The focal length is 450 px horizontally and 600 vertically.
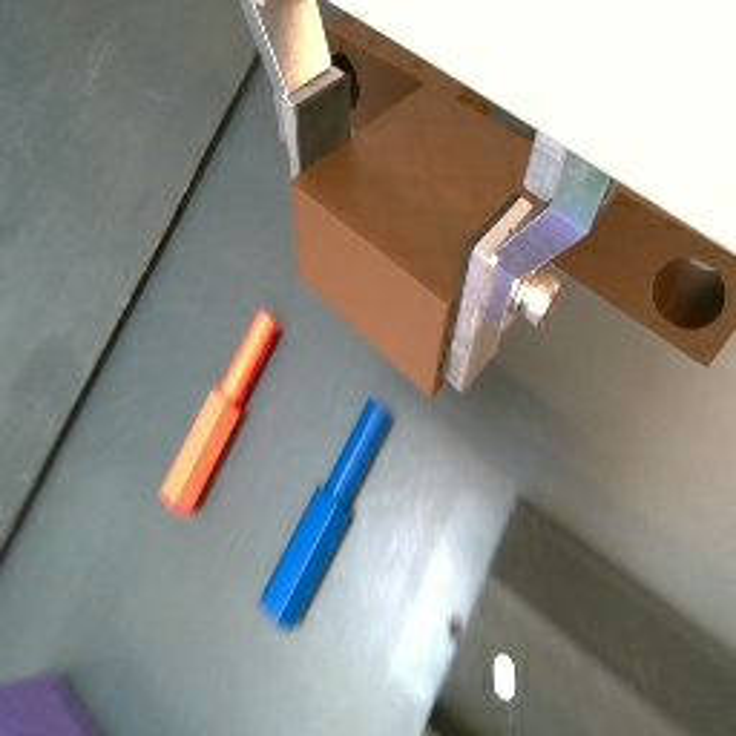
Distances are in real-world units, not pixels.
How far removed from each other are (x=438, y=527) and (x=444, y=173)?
14.1 cm

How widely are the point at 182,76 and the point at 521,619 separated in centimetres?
33.6

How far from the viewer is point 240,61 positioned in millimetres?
336

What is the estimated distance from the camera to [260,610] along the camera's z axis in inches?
9.90

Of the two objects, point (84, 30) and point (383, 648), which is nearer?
point (383, 648)

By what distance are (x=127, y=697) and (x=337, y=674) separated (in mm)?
129

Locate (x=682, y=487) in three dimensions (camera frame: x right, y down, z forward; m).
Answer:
(0.154, 0.041, 0.212)

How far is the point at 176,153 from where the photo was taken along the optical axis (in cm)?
32.2

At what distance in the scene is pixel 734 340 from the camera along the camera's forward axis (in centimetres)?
21.9

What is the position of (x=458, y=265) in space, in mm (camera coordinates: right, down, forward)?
(28, -23, 129)

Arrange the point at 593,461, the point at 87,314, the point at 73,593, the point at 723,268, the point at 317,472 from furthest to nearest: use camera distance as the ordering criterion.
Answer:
the point at 87,314
the point at 73,593
the point at 317,472
the point at 593,461
the point at 723,268

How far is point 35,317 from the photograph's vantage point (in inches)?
11.57

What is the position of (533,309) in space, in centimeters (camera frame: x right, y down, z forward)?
(4.3, -1.2, 11.2)

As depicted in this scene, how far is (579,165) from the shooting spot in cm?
9.1

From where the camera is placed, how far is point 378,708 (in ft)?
0.738

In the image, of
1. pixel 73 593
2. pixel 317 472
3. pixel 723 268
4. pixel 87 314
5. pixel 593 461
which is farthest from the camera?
pixel 87 314

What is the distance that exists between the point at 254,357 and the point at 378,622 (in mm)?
133

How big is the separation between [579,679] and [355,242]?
17.8 centimetres

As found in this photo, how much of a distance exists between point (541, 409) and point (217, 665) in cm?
20.7

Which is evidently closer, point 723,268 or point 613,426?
point 723,268

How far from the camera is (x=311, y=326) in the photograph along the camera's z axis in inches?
11.14

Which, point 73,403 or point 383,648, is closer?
point 383,648

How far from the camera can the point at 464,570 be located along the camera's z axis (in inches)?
9.01
